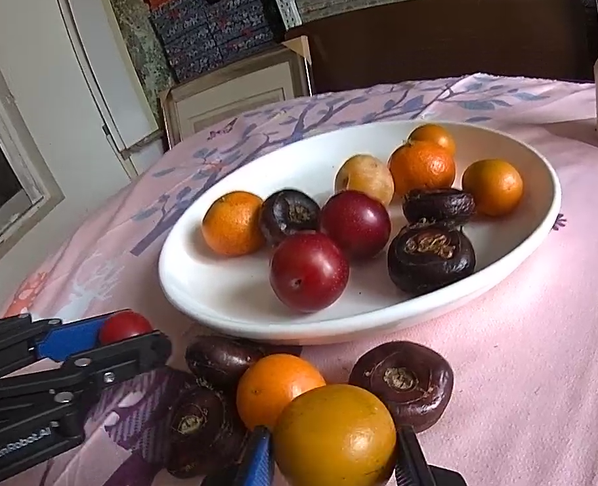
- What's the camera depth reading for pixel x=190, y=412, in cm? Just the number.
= 16.2
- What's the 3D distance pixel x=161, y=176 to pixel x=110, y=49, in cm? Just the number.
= 116.7
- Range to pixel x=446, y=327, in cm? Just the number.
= 17.9
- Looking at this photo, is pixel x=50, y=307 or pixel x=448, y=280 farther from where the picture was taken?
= pixel x=50, y=307
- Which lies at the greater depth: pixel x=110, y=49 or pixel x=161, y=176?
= pixel x=110, y=49
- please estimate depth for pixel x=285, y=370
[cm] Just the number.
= 14.7
